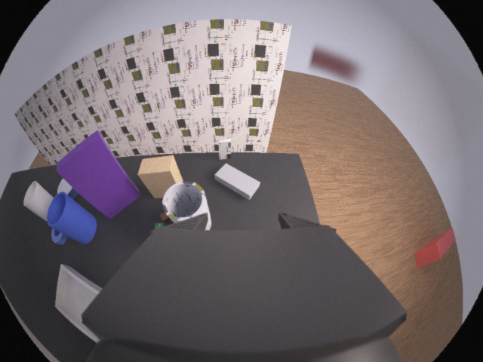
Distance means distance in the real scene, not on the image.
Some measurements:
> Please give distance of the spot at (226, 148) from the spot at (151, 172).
16.4cm
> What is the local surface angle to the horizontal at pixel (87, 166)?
90 degrees
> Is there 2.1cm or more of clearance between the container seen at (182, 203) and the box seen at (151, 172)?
yes
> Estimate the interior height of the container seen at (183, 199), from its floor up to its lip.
8.4cm
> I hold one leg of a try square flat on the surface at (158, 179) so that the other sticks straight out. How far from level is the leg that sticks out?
0 degrees
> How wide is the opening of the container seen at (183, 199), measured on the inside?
5.1cm
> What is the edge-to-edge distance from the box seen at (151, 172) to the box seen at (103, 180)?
3.5cm
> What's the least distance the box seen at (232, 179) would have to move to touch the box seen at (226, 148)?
2.6cm
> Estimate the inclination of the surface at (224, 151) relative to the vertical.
0 degrees
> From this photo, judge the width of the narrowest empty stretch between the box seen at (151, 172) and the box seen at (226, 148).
9.6cm
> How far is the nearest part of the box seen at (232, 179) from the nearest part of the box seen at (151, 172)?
6.7cm
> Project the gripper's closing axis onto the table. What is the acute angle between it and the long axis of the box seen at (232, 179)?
34 degrees
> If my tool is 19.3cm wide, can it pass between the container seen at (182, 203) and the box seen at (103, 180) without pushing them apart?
no
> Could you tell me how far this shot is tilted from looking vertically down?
35 degrees
